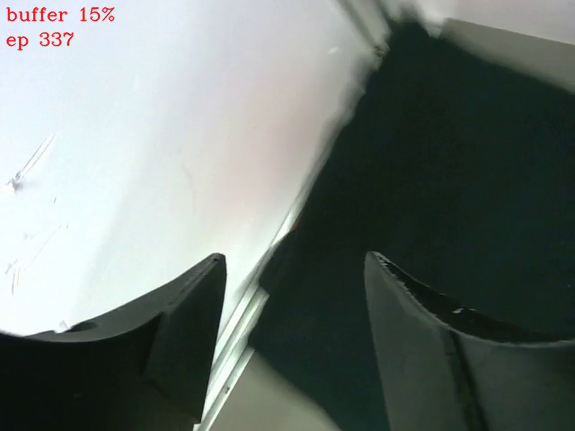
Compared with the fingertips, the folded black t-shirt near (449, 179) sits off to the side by 10.2 cm to the right.
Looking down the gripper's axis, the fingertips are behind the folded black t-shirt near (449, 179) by 8.7 cm.
